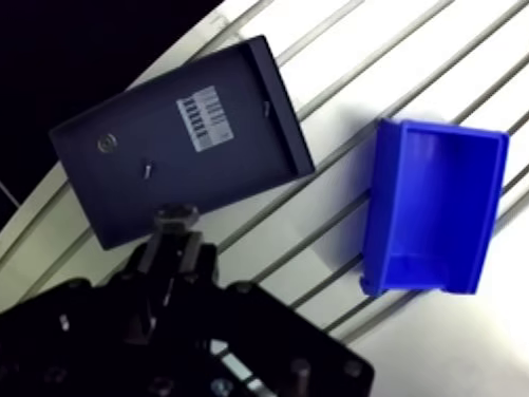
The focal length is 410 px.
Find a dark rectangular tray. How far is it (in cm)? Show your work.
Location: (192, 140)
Endpoints: (155, 79), (205, 211)
Size in the image = sqrt((205 - 155)^2 + (211 - 79)^2) = 141 px
Actual size ≈ 12.8 cm
Distance from the camera = focal length * actual size / size in the image = 410 * 12.8 / 141 = 37.2 cm
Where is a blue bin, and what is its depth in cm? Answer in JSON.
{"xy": [438, 162], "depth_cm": 36.6}
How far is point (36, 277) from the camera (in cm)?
40.8
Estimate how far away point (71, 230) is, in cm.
39.1
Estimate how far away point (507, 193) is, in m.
0.379
